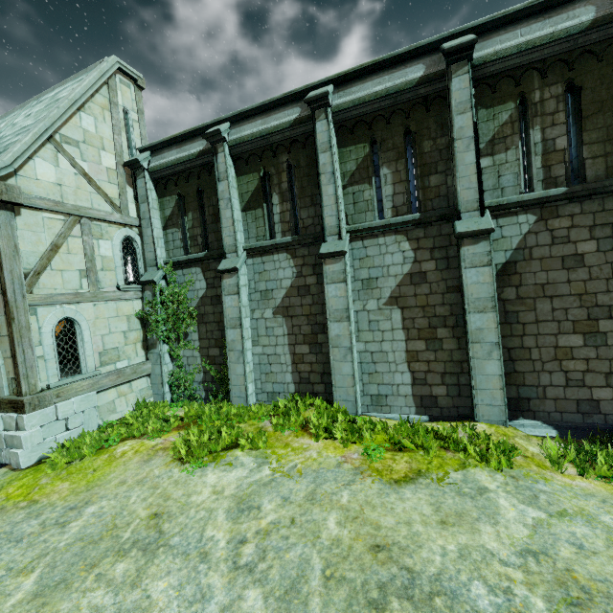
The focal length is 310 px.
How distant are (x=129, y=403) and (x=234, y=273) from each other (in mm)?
6004

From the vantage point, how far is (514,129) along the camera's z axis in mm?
7773

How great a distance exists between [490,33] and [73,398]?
15.1m

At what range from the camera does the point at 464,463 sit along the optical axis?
595cm

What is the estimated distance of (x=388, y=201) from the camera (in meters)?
9.05

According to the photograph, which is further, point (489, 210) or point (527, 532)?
point (489, 210)

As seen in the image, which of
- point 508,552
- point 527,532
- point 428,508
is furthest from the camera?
point 428,508

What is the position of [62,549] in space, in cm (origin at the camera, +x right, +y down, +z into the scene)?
(-422, 420, 530)

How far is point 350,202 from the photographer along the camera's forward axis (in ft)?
31.0

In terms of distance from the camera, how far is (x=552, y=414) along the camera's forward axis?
7566mm

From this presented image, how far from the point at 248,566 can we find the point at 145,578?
159 cm

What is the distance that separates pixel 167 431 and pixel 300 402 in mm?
3915

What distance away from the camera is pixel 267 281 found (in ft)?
34.6

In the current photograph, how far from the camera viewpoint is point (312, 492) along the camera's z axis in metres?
5.54

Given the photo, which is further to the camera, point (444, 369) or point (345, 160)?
point (345, 160)

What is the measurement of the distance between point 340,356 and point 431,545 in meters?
5.23

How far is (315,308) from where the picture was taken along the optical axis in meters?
9.88

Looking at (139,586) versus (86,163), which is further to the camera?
(86,163)

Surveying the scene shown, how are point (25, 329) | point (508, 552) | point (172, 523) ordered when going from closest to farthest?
point (508, 552), point (172, 523), point (25, 329)

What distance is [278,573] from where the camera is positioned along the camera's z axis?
4.18 metres

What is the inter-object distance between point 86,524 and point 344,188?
10.2 meters

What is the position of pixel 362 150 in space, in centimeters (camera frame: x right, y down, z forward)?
(167, -465, 916)

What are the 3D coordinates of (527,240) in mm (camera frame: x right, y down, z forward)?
(5605, -1666, 7781)
